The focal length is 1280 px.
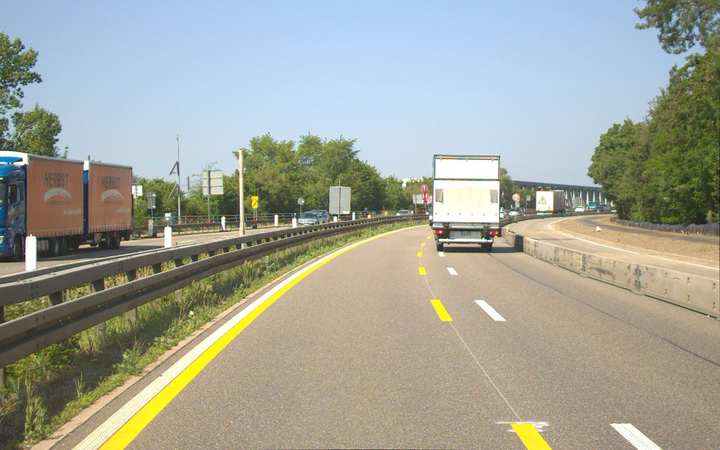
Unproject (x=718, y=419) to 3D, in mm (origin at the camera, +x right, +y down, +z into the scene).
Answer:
(2675, 1465, 9515)

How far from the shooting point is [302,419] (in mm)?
9562

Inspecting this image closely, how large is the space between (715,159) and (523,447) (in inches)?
2289

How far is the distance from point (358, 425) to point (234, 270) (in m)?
14.0

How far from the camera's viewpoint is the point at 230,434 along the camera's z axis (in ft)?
28.9

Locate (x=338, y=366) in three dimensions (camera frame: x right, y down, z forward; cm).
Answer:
(-18, 143, 1272)

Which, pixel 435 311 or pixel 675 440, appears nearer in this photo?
pixel 675 440

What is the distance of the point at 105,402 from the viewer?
33.2ft

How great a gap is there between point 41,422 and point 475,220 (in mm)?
35426

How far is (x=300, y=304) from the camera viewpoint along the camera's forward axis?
2122 cm

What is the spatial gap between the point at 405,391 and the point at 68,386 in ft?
9.40

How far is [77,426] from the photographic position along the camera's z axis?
905 centimetres

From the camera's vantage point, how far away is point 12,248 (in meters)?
47.4

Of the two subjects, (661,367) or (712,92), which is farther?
(712,92)

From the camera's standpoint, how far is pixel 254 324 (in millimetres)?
17285

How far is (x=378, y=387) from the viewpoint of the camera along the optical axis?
37.0 feet

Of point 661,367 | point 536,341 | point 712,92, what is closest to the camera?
point 661,367

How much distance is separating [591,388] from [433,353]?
2943mm

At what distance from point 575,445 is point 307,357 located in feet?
17.5

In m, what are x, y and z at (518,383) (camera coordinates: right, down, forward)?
(1.44, 1.45, 11.55)

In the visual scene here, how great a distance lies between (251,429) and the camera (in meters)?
8.99

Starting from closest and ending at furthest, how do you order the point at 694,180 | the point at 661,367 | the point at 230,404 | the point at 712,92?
the point at 230,404, the point at 661,367, the point at 712,92, the point at 694,180

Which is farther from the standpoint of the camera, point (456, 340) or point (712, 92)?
point (712, 92)
